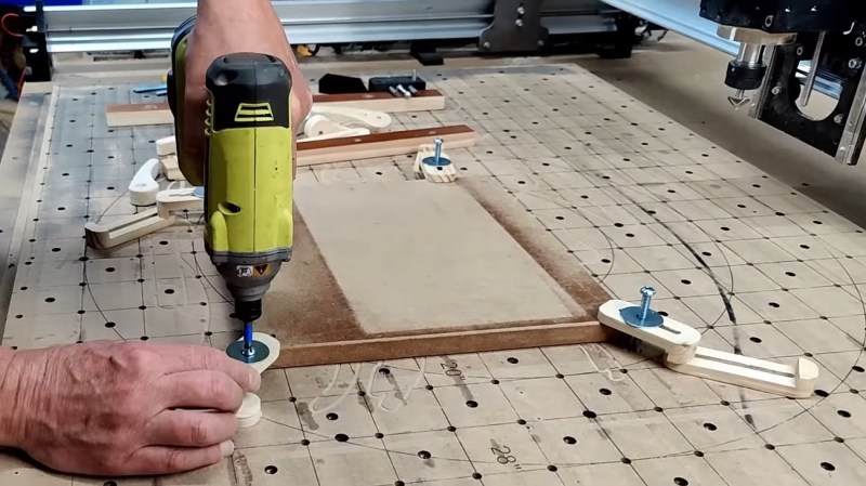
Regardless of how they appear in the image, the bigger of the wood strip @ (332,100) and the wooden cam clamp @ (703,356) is the wood strip.
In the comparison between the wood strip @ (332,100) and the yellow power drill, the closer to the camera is the yellow power drill.
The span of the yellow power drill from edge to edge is 2.8 inches.
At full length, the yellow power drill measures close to 9.2 inches.
